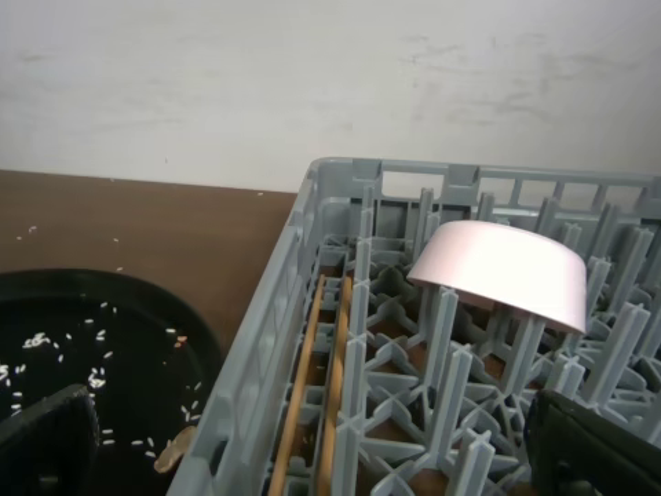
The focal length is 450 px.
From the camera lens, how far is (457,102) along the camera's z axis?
1.829 ft

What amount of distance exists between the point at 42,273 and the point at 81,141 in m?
0.327

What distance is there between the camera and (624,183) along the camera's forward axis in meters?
0.445

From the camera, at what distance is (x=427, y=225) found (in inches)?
18.22

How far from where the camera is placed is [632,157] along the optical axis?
0.563 meters

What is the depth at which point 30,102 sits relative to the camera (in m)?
0.630

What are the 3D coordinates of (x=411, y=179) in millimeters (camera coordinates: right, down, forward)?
(85, -72, 480)

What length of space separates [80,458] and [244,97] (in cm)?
56.1

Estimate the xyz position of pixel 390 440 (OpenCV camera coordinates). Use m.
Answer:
(0.036, 0.118, 0.276)

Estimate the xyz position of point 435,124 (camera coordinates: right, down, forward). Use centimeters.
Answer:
(13.3, -15.6, 57.3)

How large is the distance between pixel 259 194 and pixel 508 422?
0.448 m

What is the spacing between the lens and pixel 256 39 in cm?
55.3

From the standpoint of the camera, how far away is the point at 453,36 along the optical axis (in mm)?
525

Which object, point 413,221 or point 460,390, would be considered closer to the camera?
point 460,390

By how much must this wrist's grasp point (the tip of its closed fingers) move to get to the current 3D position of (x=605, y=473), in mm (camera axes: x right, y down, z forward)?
(49, 1, -22)

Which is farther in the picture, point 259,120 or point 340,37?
point 259,120

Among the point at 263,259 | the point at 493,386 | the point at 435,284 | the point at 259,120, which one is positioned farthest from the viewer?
the point at 259,120

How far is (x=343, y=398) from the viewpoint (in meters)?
0.263

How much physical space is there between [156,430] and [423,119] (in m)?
0.465

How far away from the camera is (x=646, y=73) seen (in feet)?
1.706

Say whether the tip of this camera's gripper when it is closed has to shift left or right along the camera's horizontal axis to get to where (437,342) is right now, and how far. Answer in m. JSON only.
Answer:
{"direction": "right", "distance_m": 0.073}

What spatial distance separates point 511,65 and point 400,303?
0.335m

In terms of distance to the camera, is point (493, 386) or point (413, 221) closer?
point (493, 386)

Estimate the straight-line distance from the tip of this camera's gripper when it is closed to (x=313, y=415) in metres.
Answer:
0.202

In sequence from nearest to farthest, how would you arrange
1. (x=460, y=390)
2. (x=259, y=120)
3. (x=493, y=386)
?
(x=460, y=390) → (x=493, y=386) → (x=259, y=120)

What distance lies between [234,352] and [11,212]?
519mm

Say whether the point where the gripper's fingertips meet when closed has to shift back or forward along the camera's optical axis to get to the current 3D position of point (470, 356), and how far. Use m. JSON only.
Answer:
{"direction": "forward", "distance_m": 0.131}
